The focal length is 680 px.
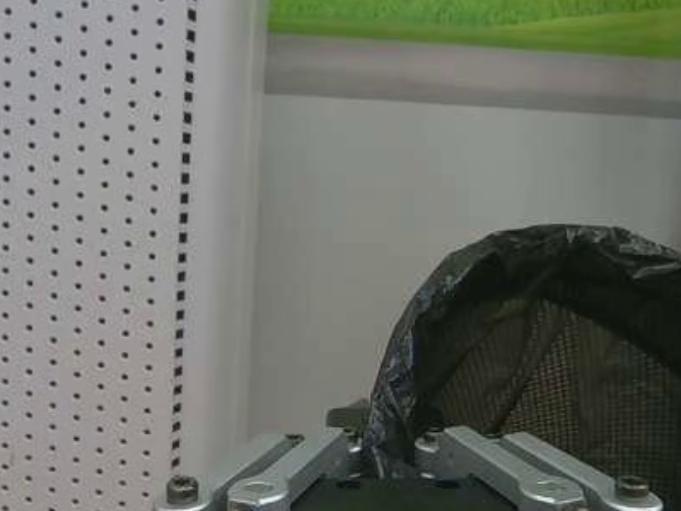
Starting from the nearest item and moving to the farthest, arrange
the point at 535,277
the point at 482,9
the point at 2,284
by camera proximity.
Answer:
the point at 535,277 < the point at 2,284 < the point at 482,9

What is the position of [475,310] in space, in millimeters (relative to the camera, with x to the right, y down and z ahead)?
(54, 22, 269)

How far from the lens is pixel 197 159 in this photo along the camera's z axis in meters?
0.476

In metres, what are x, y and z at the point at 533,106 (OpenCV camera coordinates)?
(0.284, -0.218, 0.984)

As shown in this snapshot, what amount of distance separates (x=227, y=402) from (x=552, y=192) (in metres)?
0.641

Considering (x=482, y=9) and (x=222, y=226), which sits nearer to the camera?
(x=222, y=226)

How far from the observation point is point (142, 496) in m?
0.493

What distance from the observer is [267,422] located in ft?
3.375

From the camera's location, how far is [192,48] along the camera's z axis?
0.465m

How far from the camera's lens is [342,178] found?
99.4 centimetres

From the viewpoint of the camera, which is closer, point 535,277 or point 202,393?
point 535,277

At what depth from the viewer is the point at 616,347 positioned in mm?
290

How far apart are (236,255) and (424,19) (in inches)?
22.54

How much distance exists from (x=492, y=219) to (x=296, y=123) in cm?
32.1

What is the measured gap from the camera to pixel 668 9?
97.0 cm

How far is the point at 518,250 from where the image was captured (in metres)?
0.258

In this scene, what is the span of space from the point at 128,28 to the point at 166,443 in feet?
0.962
